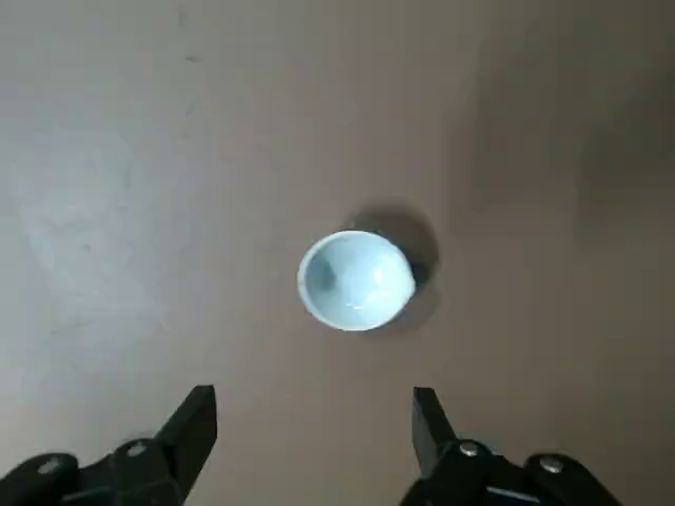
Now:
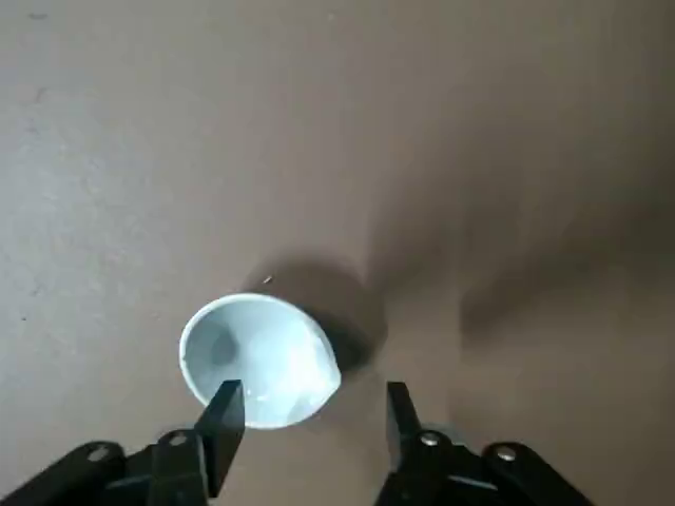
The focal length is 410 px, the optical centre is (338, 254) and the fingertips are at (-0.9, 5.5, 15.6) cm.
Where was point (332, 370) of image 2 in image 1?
[410, 283]
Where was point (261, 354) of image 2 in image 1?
[360, 274]
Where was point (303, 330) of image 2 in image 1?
[391, 252]
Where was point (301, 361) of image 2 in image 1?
[389, 276]
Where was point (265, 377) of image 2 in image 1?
[362, 291]
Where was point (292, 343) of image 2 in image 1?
[383, 264]
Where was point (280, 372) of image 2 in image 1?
[373, 287]
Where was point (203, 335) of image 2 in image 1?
[319, 263]
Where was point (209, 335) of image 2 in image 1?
[323, 263]
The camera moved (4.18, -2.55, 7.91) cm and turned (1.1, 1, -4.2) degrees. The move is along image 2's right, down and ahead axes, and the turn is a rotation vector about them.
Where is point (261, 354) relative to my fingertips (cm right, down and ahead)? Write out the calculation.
Match in image 1: (360, 274)
Lens distortion: small
Without the rotation = (360, 274) rotated by (-1.1, -1, 4.2) degrees = (351, 283)
Disparity in x = 351 − 261 = 90 px
Pixels from centre = 351 − 338 = 13 px
Depth = (focal length × move right − pixels from centre × move ahead) / disparity = (410 × 4.18 − 13 × 7.91) / 90 = (1713.8 − 102.83) / 90 = 1610.97 / 90 = 17.9 cm
Right of the camera = (x − centre x) × depth / focal length = (261 − 338) × 17.9 / 410 = -3.4 cm
Down from the camera = (y − centre y) × depth / focal length = (354 − 254) × 17.9 / 410 = 4.4 cm
From the fingertips = (right, down, depth) − fingertips = (-3.4, 4.4, 17.9) − (-0.9, 5.5, 15.6) = (-2.5, -1.1, 2.3) cm
Between the fingers? no
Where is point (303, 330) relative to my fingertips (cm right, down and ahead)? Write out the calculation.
Match in image 1: (391, 252)
Lens distortion: small
Without the rotation = (391, 252) rotated by (-1.1, -1, 4.2) degrees = (383, 263)
Disparity in x = 383 − 303 = 80 px
Pixels from centre = 383 − 338 = 45 px
Depth = (focal length × move right − pixels from centre × move ahead) / disparity = (410 × 4.18 − 45 × 7.91) / 80 = (1713.8 − 355.95) / 80 = 1357.85 / 80 = 17.0 cm
Right of the camera = (x − centre x) × depth / focal length = (303 − 338) × 17.0 / 410 = -1.5 cm
Down from the camera = (y − centre y) × depth / focal length = (330 − 254) × 17.0 / 410 = 3.2 cm
From the fingertips = (right, down, depth) − fingertips = (-1.5, 3.2, 17.0) − (-0.9, 5.5, 15.6) = (-0.6, -2.3, 1.4) cm
Between the fingers? no
